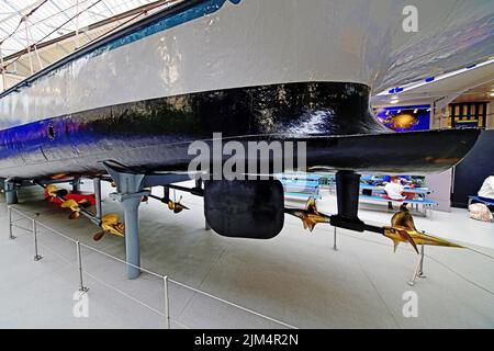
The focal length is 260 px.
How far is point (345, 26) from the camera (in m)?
1.719
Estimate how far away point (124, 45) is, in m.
2.342
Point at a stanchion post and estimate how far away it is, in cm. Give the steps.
Position in the image: (166, 303)
Endpoints: (165, 275), (167, 328)
Span in pixels = √((167 − 165)² + (328 − 275)²) = 53 px
Real span ≈ 45.9 cm
Depth = focal length × real span / span in pixels = 260 × 45.9 / 53 = 225.2 cm
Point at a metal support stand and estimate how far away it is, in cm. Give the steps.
Position in the image: (132, 203)
Endpoints: (130, 278), (137, 169)
Span in pixels = √((137 − 130)² + (278 − 169)²) = 109 px
Real span ≈ 133.7 cm
Depth = focal length × real span / span in pixels = 260 × 133.7 / 109 = 318.9 cm
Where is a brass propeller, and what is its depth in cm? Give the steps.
Position in the image: (411, 233)
Endpoints: (391, 224), (460, 247)
Span in pixels = √((460 − 391)² + (247 − 224)²) = 73 px
Real span ≈ 73.1 cm
Depth = focal length × real span / span in pixels = 260 × 73.1 / 73 = 260.4 cm
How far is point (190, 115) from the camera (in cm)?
211.1
